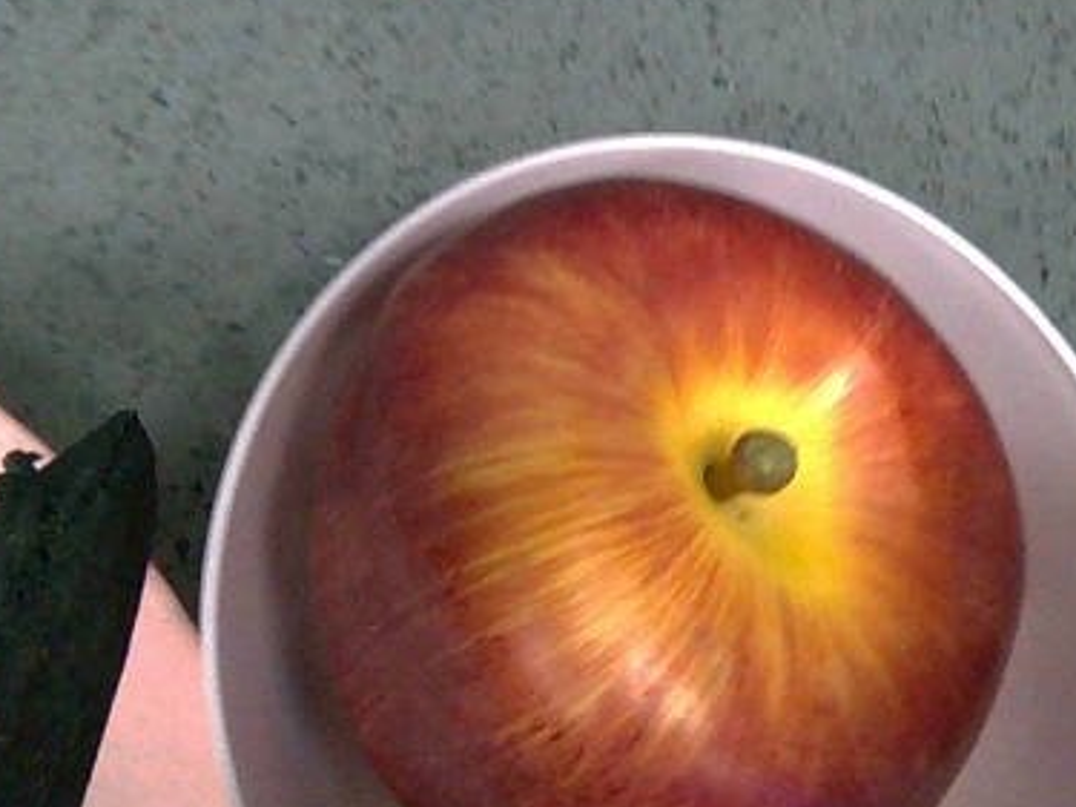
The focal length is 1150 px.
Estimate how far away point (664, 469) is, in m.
0.105
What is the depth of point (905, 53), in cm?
22.5
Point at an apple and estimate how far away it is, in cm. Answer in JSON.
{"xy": [667, 567], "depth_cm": 10.1}
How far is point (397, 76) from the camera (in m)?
0.205
